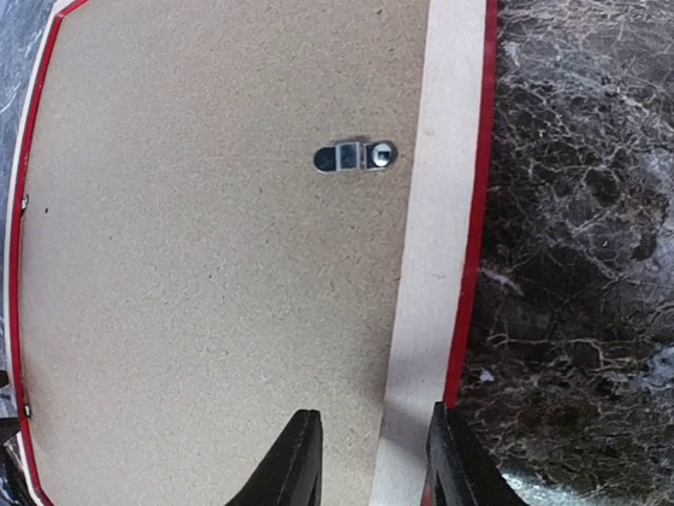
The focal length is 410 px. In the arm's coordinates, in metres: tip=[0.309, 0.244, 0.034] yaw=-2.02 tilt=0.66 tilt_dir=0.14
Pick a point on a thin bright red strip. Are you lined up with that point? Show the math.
Thin bright red strip: pixel (455, 364)
Going straight down, the gripper lands at: (395, 409)
Gap right in the image ~ 0.016 m
Gap up in the image ~ 0.013 m
Image right, in the arm's axes = (cos(yaw), sin(yaw)) = (cos(-2.02), sin(-2.02)) = (-0.434, -0.901)
Image up, in the arm's axes = (-sin(yaw), cos(yaw)) = (0.901, -0.434)
Move = gap right * image right + gap up * image up = 0.016 * (-0.434, -0.901) + 0.013 * (0.901, -0.434) = (0.005, -0.020) m
New position = tip + move = (0.309, 0.244) + (0.005, -0.020) = (0.314, 0.224) m
Distance to move = sqrt(0.005**2 + (-0.020)**2) = 0.021 m
Lined up (within 0.02 m)? 0.021 >= 0.02, so no
